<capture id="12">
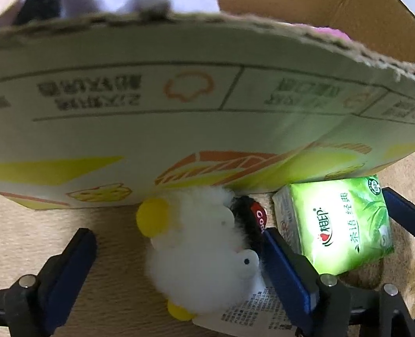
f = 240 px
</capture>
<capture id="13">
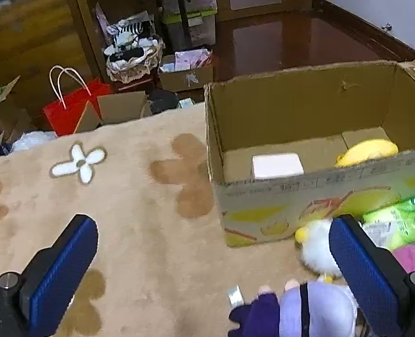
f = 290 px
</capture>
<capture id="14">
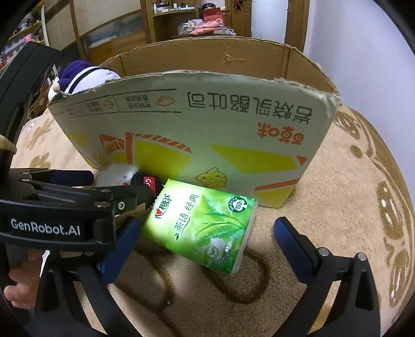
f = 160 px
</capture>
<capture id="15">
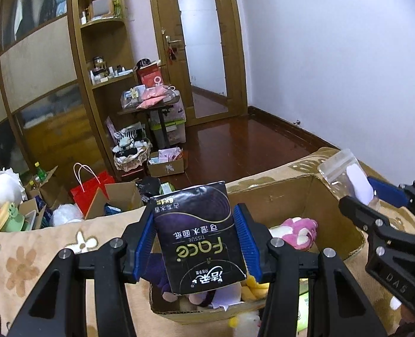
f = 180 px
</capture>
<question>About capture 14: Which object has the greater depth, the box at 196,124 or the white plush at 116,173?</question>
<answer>The white plush.</answer>
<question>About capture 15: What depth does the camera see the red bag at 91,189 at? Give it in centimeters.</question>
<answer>71.4 cm.</answer>
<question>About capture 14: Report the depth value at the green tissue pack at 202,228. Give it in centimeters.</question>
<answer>9.4 cm.</answer>
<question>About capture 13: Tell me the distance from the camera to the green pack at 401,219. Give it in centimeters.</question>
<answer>24.3 cm.</answer>
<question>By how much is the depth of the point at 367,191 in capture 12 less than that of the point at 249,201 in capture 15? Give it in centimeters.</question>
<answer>13.7 cm.</answer>
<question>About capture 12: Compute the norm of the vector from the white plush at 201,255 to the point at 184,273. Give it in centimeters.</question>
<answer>0.9 cm.</answer>
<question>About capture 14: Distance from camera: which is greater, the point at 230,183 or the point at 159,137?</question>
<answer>The point at 230,183.</answer>
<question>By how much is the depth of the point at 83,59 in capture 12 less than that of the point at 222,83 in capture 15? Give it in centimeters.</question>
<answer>184.7 cm.</answer>
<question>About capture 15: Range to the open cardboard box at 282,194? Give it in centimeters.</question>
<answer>26.1 cm.</answer>
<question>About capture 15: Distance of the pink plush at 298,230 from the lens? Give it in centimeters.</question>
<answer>23.6 cm.</answer>
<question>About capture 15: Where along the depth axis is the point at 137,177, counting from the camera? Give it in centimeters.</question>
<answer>115.9 cm.</answer>
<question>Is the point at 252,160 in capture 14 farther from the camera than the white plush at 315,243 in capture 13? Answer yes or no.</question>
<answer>No.</answer>
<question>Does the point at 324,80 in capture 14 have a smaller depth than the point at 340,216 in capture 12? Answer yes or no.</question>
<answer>Yes.</answer>
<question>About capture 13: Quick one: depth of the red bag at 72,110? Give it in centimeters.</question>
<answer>81.9 cm.</answer>
